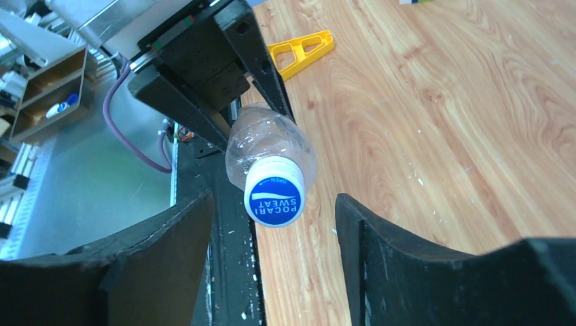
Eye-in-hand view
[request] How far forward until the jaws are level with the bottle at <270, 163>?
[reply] 0.4 inches.
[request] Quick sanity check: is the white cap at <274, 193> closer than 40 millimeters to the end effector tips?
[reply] Yes.
